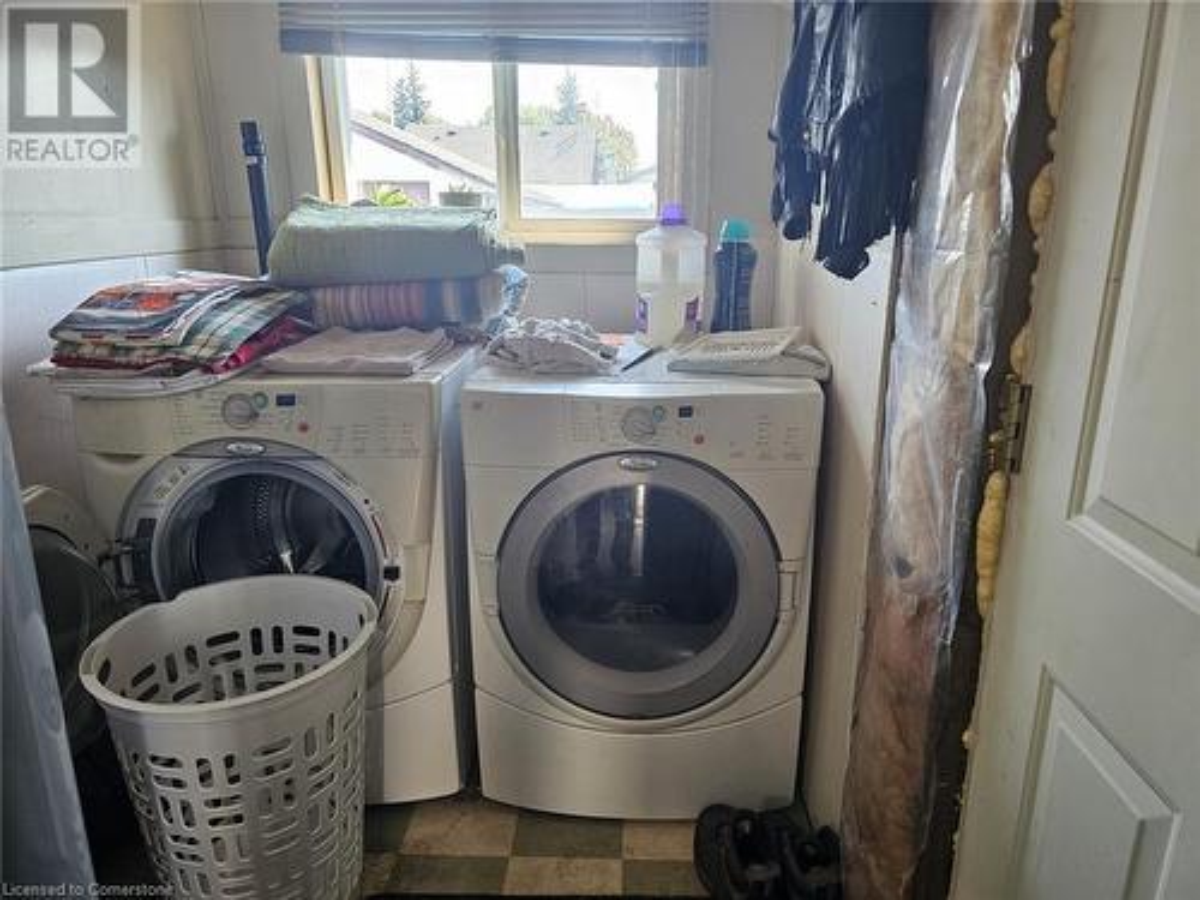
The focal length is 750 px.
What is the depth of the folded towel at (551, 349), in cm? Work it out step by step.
Endpoints: (487, 344), (617, 348)
Physical size ≈ 24.2 cm
Size in pixels = sqrt((617 - 487)^2 + (348 - 344)^2) = 130 px
Depth = focal length * physical size / size in pixels = 750 * 24.2 / 130 = 139.6 cm
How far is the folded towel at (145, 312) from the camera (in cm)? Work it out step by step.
Endpoints: (50, 331), (267, 287)
Physical size ≈ 38.9 cm
Size in pixels = sqrt((267 - 50)^2 + (331 - 287)^2) = 221 px
Depth = focal length * physical size / size in pixels = 750 * 38.9 / 221 = 132.0 cm
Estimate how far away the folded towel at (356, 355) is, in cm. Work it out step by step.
Endpoints: (273, 353), (447, 351)
Physical size ≈ 32.2 cm
Size in pixels = sqrt((447 - 273)^2 + (353 - 351)^2) = 174 px
Depth = focal length * physical size / size in pixels = 750 * 32.2 / 174 = 138.8 cm
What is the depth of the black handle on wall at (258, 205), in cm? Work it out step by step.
Endpoints: (250, 119), (265, 272)
Physical size ≈ 37.5 cm
Size in pixels = sqrt((265 - 250)^2 + (272 - 119)^2) = 154 px
Depth = focal length * physical size / size in pixels = 750 * 37.5 / 154 = 182.6 cm
